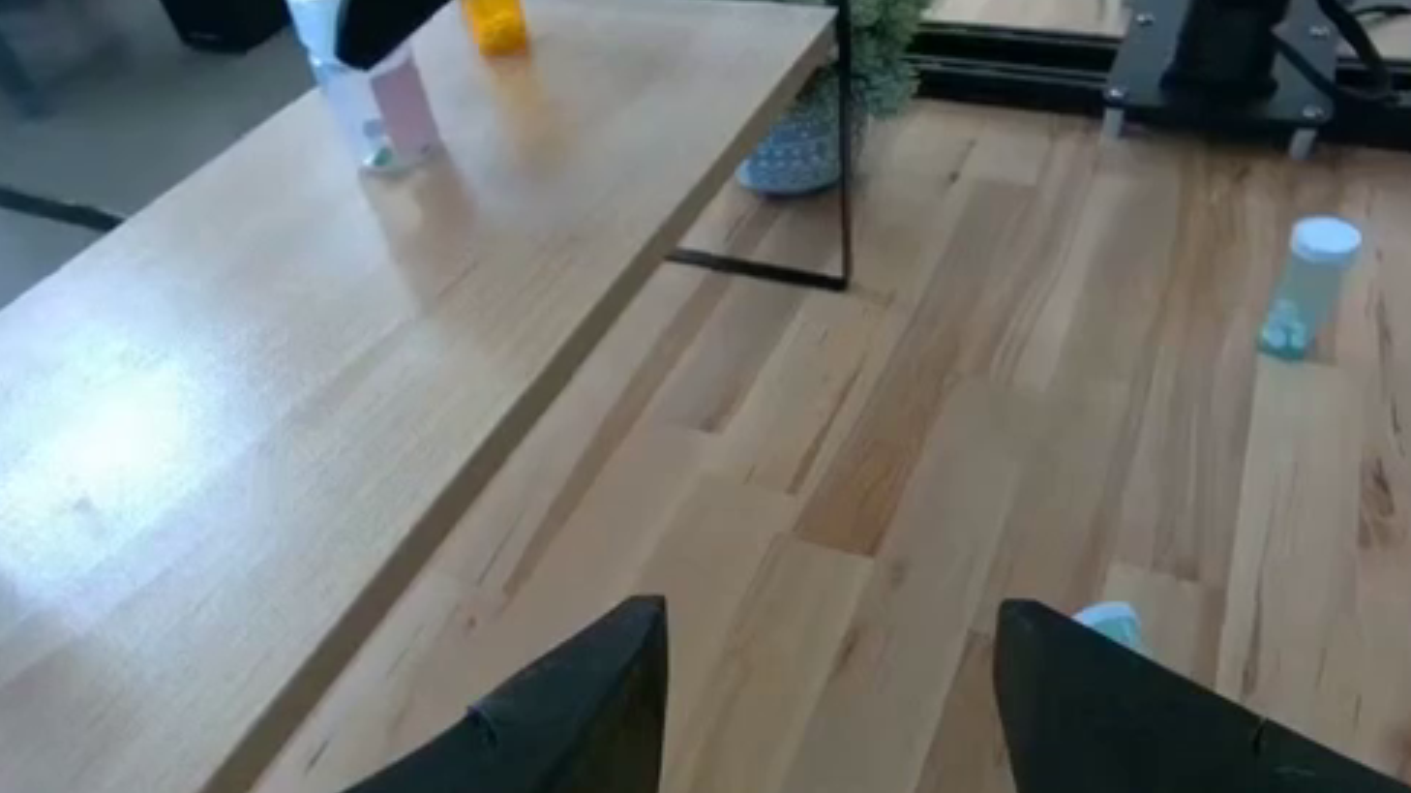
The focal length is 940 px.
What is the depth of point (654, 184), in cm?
31.7
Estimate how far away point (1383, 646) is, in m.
0.338
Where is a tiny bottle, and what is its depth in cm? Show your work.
Pixel: (1322, 251)
Endpoints: (1288, 357), (1332, 219)
Apparent span = sqrt((1332 - 1288)^2 + (357 - 219)^2) = 145 px
Real span ≈ 6.5 cm
Depth = focal length * real span / apparent span = 940 * 6.5 / 145 = 42.1 cm
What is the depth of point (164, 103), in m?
2.635
